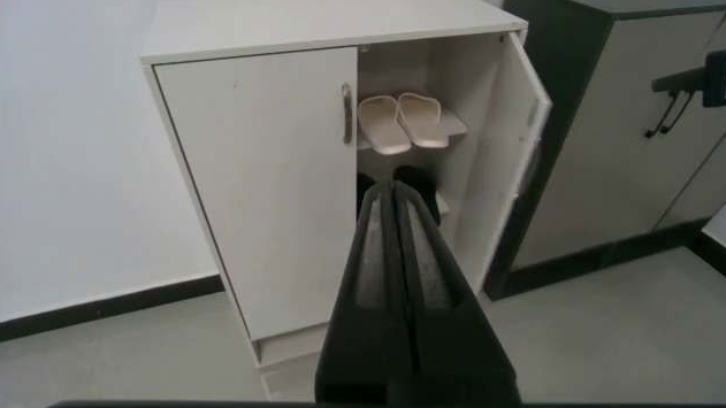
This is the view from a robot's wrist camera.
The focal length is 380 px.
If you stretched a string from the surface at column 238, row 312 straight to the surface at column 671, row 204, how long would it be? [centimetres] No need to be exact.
132

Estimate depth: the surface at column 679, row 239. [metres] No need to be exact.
1.37

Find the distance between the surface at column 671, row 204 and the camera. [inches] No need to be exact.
46

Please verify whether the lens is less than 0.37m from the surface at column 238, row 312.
no

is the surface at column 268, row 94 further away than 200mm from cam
yes

